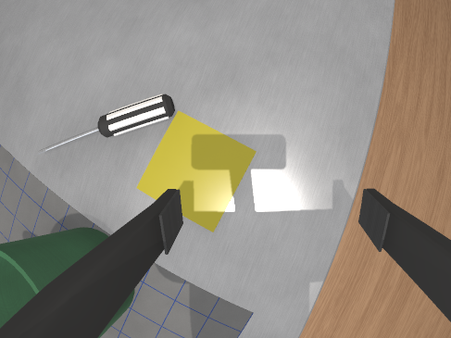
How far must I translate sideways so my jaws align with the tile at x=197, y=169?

I'd say 2.0 in to the left.

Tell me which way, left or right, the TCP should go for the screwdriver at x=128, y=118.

Looks like left.

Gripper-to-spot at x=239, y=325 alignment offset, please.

0.8 in to the left and 4.2 in down.

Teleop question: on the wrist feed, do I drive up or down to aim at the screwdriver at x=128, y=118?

Looks like up.

